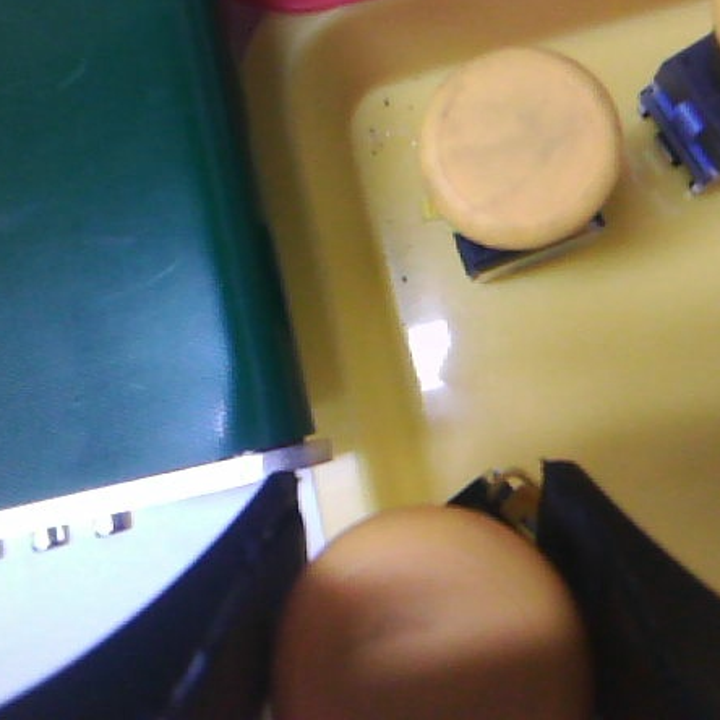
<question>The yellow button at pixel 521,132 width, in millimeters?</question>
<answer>About 37 mm</answer>
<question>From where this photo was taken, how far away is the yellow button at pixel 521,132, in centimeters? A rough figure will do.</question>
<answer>About 15 cm</answer>
